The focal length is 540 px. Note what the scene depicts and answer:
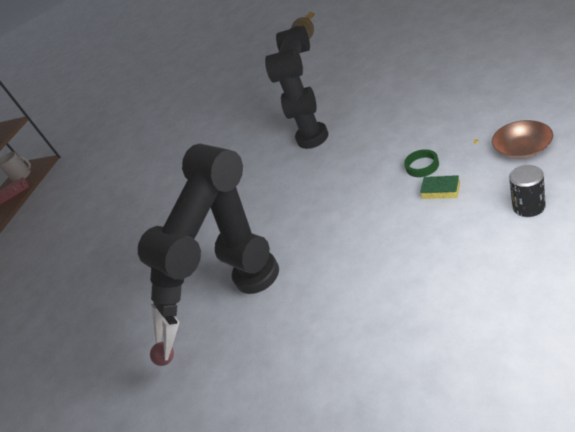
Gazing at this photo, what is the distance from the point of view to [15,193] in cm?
232.8

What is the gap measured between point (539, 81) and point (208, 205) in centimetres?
111.0

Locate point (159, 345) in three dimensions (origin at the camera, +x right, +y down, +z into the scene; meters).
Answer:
(-0.303, 0.306, 1.274)

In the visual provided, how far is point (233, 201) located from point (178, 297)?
0.849 ft

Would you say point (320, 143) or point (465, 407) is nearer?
point (465, 407)

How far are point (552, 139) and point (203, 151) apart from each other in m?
0.901

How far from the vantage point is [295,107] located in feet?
5.706

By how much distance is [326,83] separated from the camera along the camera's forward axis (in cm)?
211.0

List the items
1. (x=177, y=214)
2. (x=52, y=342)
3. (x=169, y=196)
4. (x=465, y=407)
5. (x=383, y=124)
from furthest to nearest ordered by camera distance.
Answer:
(x=169, y=196) > (x=383, y=124) > (x=52, y=342) > (x=177, y=214) > (x=465, y=407)

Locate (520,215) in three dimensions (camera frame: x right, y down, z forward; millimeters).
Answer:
(564, -1, 1306)

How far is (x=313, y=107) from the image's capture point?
1.750 meters

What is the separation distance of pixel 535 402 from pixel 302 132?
1108mm

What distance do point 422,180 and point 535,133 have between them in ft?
1.076

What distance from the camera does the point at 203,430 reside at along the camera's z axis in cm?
119.8

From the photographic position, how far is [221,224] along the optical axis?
4.373 ft

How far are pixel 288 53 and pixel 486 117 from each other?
0.628 meters

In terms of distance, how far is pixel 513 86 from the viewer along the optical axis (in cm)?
168.7

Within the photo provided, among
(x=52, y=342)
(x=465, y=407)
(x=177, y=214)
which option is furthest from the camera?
(x=52, y=342)

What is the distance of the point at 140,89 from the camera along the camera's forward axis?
8.968ft

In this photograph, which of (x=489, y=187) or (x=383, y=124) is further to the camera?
(x=383, y=124)

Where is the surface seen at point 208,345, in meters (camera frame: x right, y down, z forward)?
(-0.201, 0.327, 1.369)

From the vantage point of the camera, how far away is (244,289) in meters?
1.434
